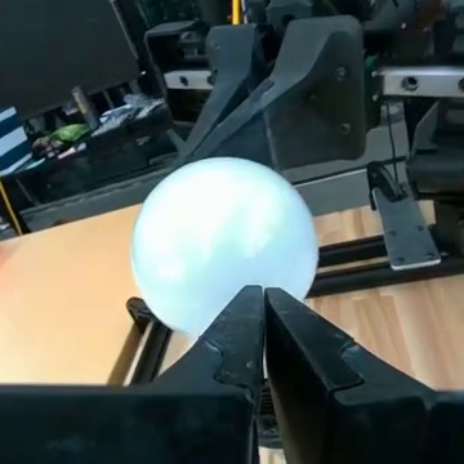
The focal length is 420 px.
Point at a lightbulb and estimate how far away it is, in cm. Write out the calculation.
Location: (226, 231)
Opposite edges: (133, 270), (309, 209)
Apparent size = sqrt((309 - 133)**2 + (270 - 209)**2) = 186 px
Physical size ~ 5.8 cm
Depth = focal length * physical size / apparent size = 420 * 5.8 / 186 = 13.1 cm
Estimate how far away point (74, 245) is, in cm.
88.6
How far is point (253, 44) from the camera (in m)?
0.17
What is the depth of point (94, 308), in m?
0.65
